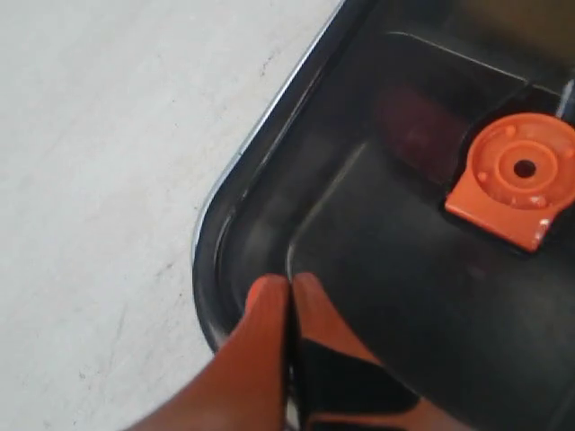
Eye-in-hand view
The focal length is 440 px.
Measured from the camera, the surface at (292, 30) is 8.6 inches away.
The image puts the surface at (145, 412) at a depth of 7.4 inches.
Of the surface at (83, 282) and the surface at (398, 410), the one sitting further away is the surface at (83, 282).
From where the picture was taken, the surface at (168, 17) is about 9.6 inches away.
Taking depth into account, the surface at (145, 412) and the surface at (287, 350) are 4.9 inches apart.
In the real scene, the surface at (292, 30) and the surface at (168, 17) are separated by 2.9 inches, point to point.
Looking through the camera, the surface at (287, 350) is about 3.7 inches away.
